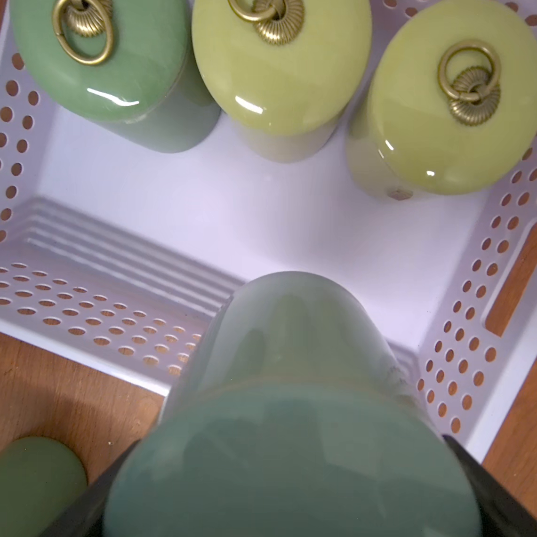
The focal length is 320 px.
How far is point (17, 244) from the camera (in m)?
0.230
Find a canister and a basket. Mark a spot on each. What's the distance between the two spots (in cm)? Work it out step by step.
Canister: at (281, 53), depth ≈ 13.6 cm
Basket: at (86, 242), depth ≈ 23.8 cm
Difference in the image plane ≈ 16.4 cm
Depth difference = 23.8 − 13.6 = 10.2 cm
Distance = √(difference in the image plane² + depth difference²) = √(16.4² + 10.2²) = 19.3 cm
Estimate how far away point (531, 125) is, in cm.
14.2
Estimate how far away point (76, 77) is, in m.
0.140
